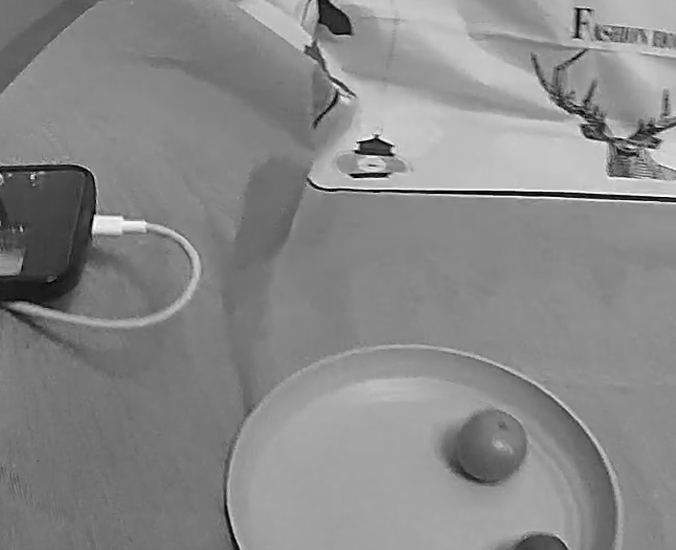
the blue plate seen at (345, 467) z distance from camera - 394mm
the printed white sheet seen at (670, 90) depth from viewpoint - 671mm
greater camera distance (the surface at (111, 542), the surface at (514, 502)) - the surface at (514, 502)
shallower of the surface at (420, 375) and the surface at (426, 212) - the surface at (420, 375)
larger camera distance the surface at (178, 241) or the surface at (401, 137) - the surface at (401, 137)
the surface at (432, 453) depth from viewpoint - 404mm
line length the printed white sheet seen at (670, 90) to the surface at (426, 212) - 279mm
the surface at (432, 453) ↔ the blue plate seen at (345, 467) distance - 48mm
